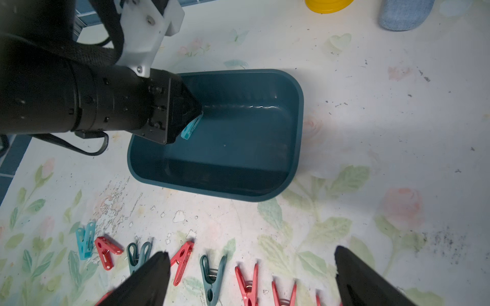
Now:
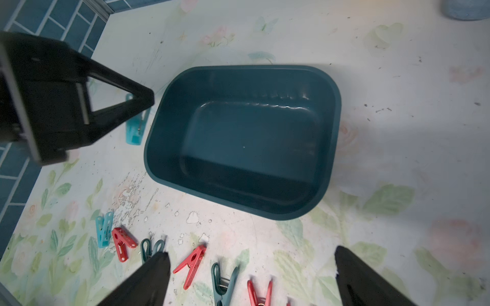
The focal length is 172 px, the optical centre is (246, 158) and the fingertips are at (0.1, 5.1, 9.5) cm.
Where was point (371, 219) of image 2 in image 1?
[338, 197]
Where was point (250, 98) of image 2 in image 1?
[228, 101]
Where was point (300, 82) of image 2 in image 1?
[270, 84]
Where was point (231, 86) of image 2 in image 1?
[209, 91]
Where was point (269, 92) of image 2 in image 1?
[244, 95]
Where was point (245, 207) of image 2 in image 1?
[229, 198]
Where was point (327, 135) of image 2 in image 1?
[294, 128]
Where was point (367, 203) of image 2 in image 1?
[334, 183]
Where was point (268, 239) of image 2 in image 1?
[252, 226]
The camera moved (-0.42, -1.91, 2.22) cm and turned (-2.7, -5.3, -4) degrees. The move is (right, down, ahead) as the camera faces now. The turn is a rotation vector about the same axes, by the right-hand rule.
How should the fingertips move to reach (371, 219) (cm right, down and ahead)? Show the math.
In image 1: (338, 197)
Lens distortion: small
With the camera's turn undone = (338, 197) rotated by (2.7, 5.3, 4) degrees = (356, 198)
Parallax in y = 198 - 219 = -21 px
Pixels from centre = 198 - 158 = 40 px
Depth = (focal length * move down - pixels from centre * move ahead) / parallax = (172 * (-1.91) - 40 * 2.22) / (-21) = (-328.52 - 88.8) / (-21) = -417.32 / (-21) = 19.9 cm
Right of the camera: about 14.4 cm
Down from the camera: about 6.6 cm
Offset = (right, down, depth) - fingertips = (14.4, 6.6, 19.9) - (0.1, 5.1, 9.5) = (14.3, 1.5, 10.4) cm
If I closed now, would that point be between the fingertips? no
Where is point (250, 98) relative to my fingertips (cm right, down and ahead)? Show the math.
In image 1: (228, 101)
Lens distortion: small
With the camera's turn undone = (228, 101) rotated by (2.7, 5.3, 4) degrees = (248, 92)
Parallax in y = 92 - 98 = -6 px, too small to triangulate
Depth: about 28.1 cm
Right of the camera: about 0.6 cm
Down from the camera: about -9.1 cm
Offset = (right, down, depth) - fingertips = (0.6, -9.1, 28.1) - (0.1, 5.1, 9.5) = (0.5, -14.2, 18.6) cm
If I closed now, would that point be between the fingertips? no
